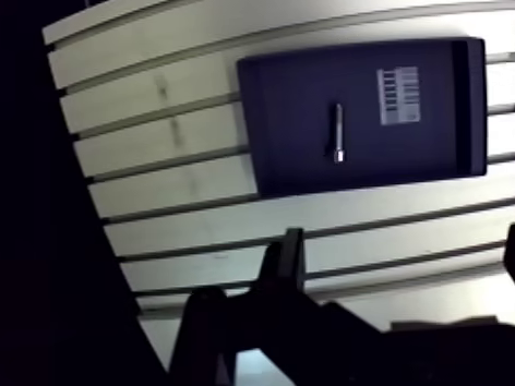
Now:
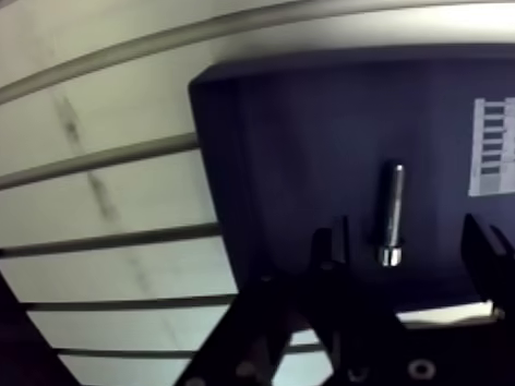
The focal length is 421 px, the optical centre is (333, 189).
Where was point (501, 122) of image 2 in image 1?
[393, 81]
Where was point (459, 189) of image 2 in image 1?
[375, 119]
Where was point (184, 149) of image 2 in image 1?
[227, 103]
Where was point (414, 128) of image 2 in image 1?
[346, 86]
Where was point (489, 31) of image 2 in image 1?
[383, 35]
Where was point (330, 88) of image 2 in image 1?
[303, 67]
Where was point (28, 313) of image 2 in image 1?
[104, 227]
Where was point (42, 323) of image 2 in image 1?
[113, 234]
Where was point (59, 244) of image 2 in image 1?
[140, 168]
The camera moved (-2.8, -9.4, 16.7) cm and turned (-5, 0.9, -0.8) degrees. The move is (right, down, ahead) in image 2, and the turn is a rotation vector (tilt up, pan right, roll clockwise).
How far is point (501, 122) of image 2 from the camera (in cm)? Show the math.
In image 1: (393, 81)
Lens distortion: too large to triangulate
Depth ≈ 18.2 cm
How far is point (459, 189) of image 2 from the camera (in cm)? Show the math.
In image 1: (375, 119)
Lens distortion: small
Corrected for the turn = (375, 119) rotated by (5, -0.9, 0.8) degrees = (370, 81)
Shift in y = 81 - 189 = -108 px
Pixels from centre = 81 - 189 = -108 px
Depth = (focal length · move down - pixels from centre · move ahead) / shift = (421 · (-9.4) - (-108) · 16.7) / (-108) = (-3957.4 - (-1803.6)) / (-108) = -2153.8 / (-108) = 19.9 cm
